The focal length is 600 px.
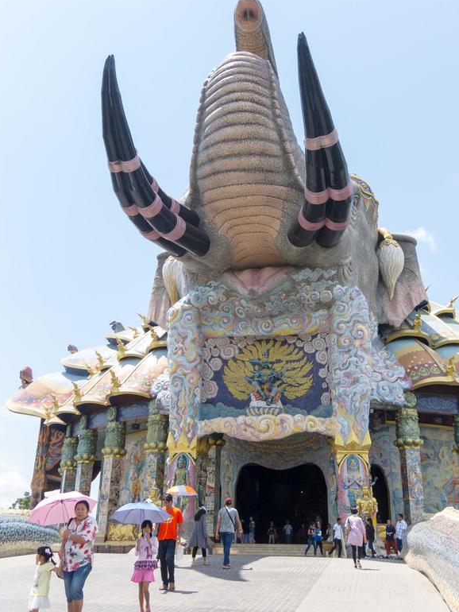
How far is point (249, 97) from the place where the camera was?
485 inches

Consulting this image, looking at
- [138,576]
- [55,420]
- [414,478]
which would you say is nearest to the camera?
[138,576]

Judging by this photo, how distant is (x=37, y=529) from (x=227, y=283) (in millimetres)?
7622

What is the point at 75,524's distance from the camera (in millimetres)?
5654

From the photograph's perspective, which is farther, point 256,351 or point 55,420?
point 55,420

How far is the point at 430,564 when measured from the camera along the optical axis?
920cm

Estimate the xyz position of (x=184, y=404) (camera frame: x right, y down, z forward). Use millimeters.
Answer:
(-1181, 2581, 15991)

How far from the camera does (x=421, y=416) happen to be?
19.6 meters

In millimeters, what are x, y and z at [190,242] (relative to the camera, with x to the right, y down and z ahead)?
(-900, -1480, 14128)

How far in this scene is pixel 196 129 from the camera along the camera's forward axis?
43.2 feet

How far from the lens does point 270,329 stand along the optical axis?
16.1 meters

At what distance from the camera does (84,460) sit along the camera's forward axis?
2244 centimetres

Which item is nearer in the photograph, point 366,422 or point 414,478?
point 366,422

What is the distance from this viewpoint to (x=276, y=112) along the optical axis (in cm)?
1270

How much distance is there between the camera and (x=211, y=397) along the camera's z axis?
53.4 ft

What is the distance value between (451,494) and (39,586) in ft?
53.6

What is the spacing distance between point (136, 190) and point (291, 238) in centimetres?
379

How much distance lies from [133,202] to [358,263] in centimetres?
707

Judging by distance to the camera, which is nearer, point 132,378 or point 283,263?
point 283,263

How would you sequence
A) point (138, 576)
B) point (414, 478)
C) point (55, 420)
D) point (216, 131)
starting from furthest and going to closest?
point (55, 420)
point (414, 478)
point (216, 131)
point (138, 576)

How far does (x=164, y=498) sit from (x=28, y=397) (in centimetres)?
1977

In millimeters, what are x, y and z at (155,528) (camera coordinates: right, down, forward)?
(-1076, 3217, 8835)

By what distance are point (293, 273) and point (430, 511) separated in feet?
29.8
